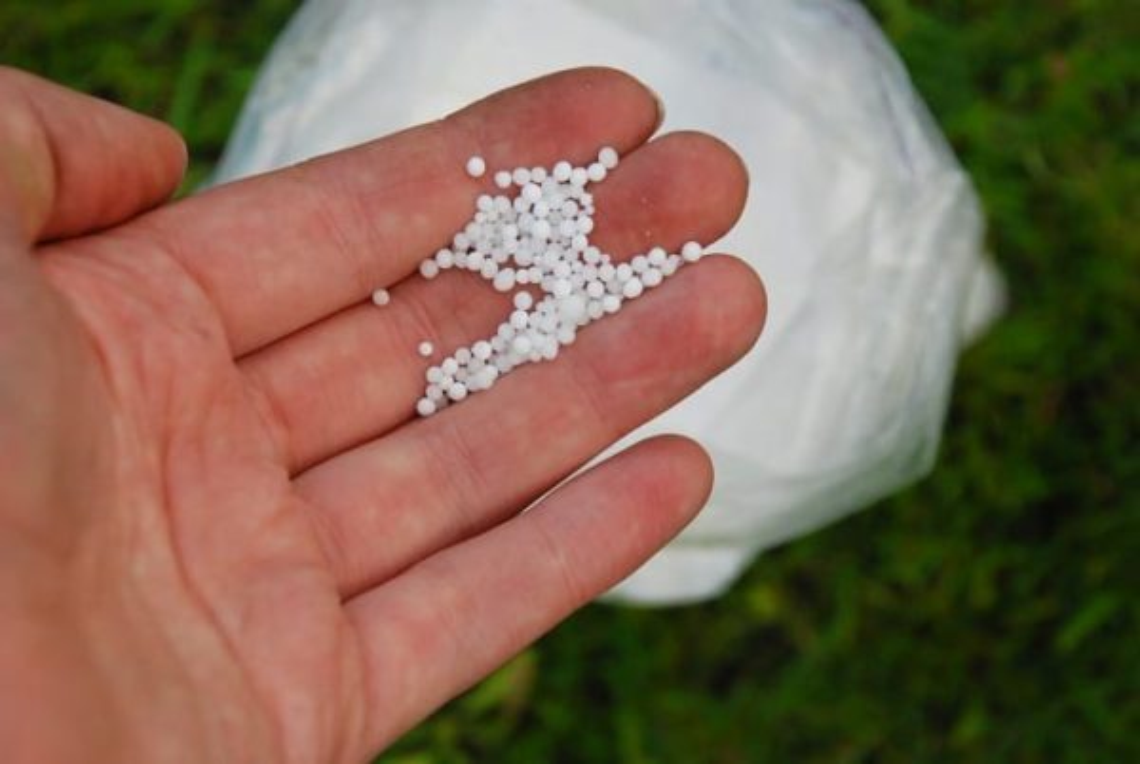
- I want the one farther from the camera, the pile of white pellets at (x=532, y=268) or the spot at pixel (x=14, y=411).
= pile of white pellets at (x=532, y=268)
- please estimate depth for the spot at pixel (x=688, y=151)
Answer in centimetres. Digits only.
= 32.5
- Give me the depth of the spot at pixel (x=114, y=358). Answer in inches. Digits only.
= 11.8
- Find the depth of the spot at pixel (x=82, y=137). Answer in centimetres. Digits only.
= 30.0
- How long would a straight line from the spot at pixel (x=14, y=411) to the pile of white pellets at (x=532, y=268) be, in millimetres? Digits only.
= 90
